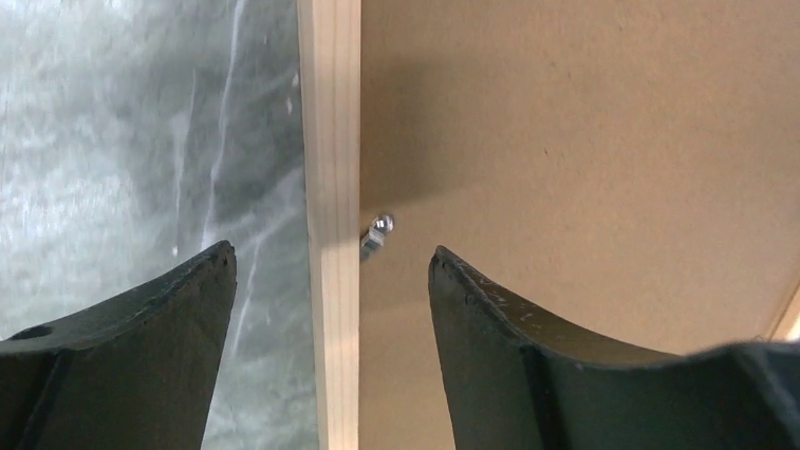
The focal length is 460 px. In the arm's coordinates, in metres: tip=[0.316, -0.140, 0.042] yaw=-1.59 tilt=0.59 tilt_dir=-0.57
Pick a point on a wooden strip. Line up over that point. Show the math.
Wooden strip: pixel (337, 291)
Where the gripper would land: (321, 235)
Error right in the image ≈ 0.005 m
Error up in the image ≈ -0.023 m
Image right, in the arm's axes = (cos(yaw), sin(yaw)) = (cos(-1.59), sin(-1.59)) = (-0.019, -1.000)
Image up, in the arm's axes = (-sin(yaw), cos(yaw)) = (1.000, -0.019)
Move = error right * image right + error up * image up = 0.005 * (-0.019, -1.000) + (-0.023) * (1.000, -0.019) = (-0.023, -0.005) m
Target = tip + move = (0.316, -0.140) + (-0.023, -0.005) = (0.293, -0.145) m
Distance to move = sqrt((-0.023)^2 + (-0.005)^2) = 0.024 m
Already lined up (within 0.02 m)? 0.024 >= 0.02, so no
